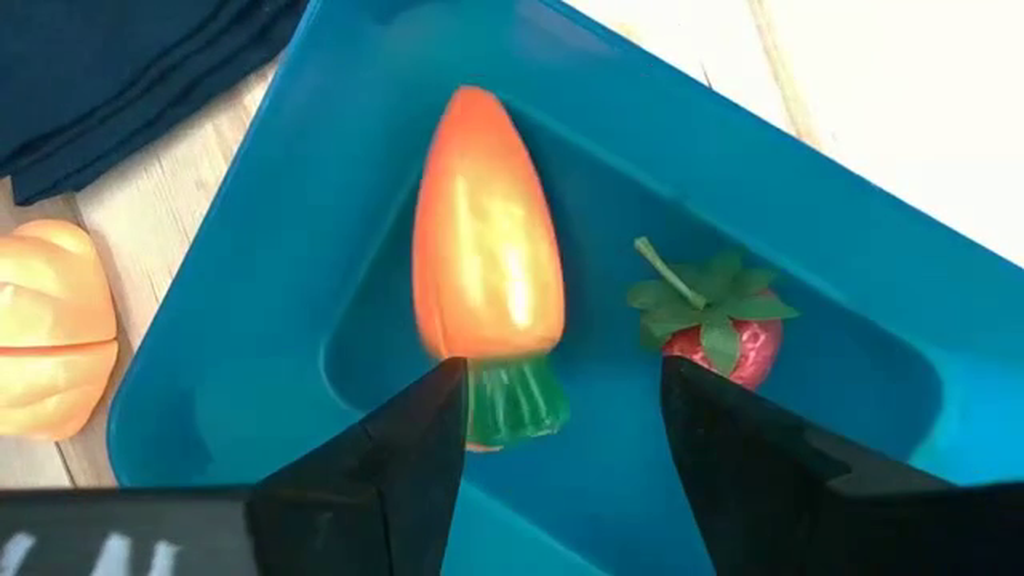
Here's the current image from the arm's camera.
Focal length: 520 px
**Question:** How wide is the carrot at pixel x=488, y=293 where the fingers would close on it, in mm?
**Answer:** 37 mm.

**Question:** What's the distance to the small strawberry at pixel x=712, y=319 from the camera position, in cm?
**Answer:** 12.3 cm.

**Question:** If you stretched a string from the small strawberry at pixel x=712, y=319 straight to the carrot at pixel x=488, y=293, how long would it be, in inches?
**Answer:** 2.1 in.

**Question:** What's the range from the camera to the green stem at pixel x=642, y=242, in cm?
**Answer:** 14.2 cm.

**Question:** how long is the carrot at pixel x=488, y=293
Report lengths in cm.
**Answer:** 9.2 cm.

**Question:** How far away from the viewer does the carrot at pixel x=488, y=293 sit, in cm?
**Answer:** 12.3 cm.

